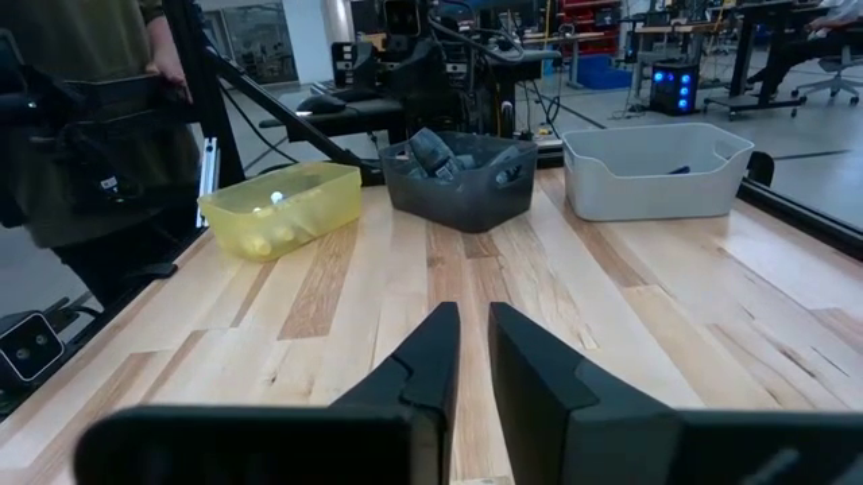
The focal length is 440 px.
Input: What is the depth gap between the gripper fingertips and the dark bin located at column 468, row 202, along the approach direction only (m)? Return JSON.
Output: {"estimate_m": 0.404}
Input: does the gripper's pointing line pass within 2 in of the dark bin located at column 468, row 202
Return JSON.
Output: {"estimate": false}
